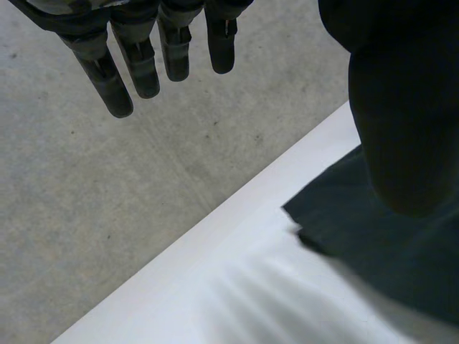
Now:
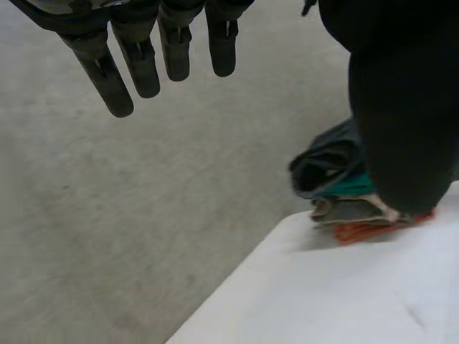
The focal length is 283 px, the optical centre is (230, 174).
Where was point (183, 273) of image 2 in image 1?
[250, 132]
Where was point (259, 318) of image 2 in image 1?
[326, 161]
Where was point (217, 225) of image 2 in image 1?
[287, 86]
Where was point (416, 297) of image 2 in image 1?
out of view
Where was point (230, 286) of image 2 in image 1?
[299, 146]
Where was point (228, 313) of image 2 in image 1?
[295, 165]
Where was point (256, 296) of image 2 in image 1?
[326, 147]
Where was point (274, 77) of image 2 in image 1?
out of view
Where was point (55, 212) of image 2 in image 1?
[121, 62]
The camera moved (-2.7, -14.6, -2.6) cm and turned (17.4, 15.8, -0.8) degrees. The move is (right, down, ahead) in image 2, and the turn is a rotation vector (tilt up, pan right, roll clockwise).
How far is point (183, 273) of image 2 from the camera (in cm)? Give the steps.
In image 1: (250, 132)
Lens distortion: small
With the camera's turn undone = (250, 132) rotated by (-17.4, -15.8, 0.8) degrees = (170, 219)
Parallax in y = 219 - 273 = -54 px
Pixels from centre = 219 - 174 = 45 px
Depth = (focal length * move down - pixels from centre * move ahead) / parallax = (283 * (-14.6) - 45 * (-2.6)) / (-54) = (-4131.8 - (-117)) / (-54) = -4014.8 / (-54) = 74.3 cm
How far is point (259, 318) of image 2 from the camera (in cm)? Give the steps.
In image 1: (326, 161)
Lens distortion: small
With the camera's turn undone = (326, 161) rotated by (-17.4, -15.8, 0.8) degrees = (245, 248)
Parallax in y = 248 - 318 = -70 px
Pixels from centre = 248 - 174 = 74 px
Depth = (focal length * move down - pixels from centre * move ahead) / parallax = (283 * (-14.6) - 74 * (-2.6)) / (-70) = (-4131.8 - (-192.4)) / (-70) = -3939.4 / (-70) = 56.3 cm
